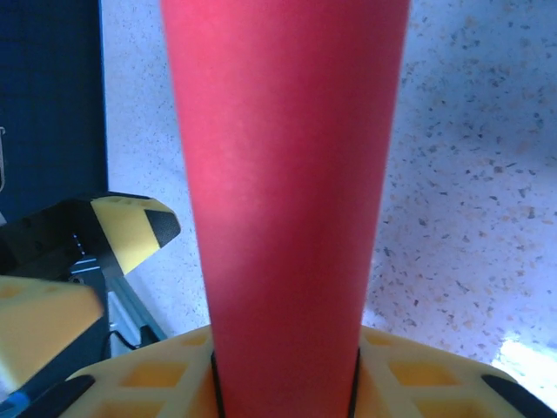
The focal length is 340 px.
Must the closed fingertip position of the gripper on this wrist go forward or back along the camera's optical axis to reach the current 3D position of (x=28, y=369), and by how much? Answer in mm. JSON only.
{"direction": "forward", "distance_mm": 32}

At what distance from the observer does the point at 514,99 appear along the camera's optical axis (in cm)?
13.1

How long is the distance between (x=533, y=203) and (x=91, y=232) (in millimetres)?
253

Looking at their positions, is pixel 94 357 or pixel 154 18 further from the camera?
pixel 94 357

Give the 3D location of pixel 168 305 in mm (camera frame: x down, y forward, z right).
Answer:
(121, 443, -145)

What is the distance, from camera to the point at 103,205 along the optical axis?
0.23m

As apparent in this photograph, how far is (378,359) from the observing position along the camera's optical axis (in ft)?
0.22

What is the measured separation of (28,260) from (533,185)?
0.852ft

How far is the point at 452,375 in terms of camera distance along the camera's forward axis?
62 millimetres

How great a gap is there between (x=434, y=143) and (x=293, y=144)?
13.3 centimetres

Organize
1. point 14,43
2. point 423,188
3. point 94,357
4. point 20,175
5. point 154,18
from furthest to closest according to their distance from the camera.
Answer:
point 94,357 > point 20,175 > point 14,43 > point 154,18 > point 423,188

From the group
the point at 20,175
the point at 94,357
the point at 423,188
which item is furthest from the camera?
the point at 94,357

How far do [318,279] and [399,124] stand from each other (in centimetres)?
13.7

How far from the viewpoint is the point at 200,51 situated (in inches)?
1.72

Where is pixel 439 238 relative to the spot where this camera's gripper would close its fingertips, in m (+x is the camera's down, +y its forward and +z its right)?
(-0.022, 0.067, 0.074)

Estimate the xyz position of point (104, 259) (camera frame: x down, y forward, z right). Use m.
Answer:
(0.033, 0.242, -0.125)

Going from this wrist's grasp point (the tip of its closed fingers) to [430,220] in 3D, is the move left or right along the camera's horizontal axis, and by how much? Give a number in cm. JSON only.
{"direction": "right", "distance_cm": 7.1}

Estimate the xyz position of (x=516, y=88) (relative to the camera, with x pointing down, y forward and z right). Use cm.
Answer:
(-4.8, 13.0, 9.1)

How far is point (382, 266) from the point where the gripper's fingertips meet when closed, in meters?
0.11

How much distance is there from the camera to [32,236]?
20.6cm

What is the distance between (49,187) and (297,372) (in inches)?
25.32

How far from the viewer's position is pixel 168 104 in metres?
0.36

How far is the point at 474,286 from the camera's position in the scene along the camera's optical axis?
15.1 cm

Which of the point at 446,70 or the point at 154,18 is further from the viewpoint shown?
the point at 154,18

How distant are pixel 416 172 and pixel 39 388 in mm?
811

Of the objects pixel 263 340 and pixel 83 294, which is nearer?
pixel 263 340

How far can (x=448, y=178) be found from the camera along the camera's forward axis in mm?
154
